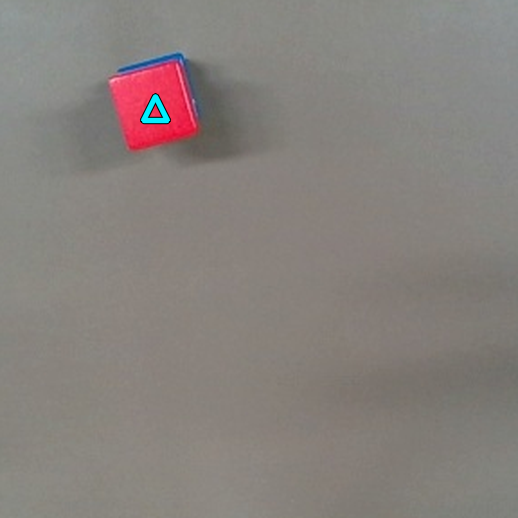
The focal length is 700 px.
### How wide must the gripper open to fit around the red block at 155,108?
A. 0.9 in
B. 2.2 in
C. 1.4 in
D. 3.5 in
B. 2.2 in

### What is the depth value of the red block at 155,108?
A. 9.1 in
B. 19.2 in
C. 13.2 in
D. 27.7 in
B. 19.2 in

